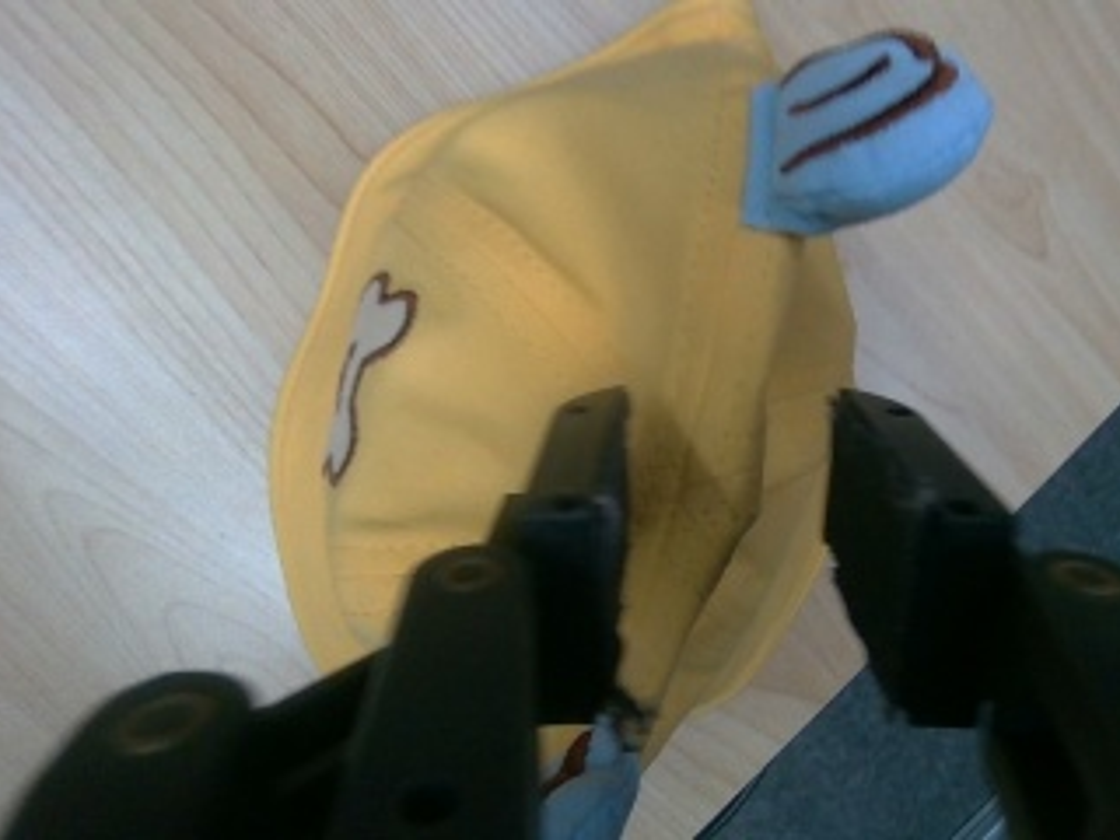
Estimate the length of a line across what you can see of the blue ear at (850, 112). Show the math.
True size ≈ 2.2 cm
Opposite edges: (831, 54), (884, 213)
Size in pixels = sqrt((884 - 831)^2 + (213 - 54)^2) = 168 px
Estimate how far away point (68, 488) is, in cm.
21.3
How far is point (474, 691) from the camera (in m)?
0.056
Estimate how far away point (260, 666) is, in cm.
22.5
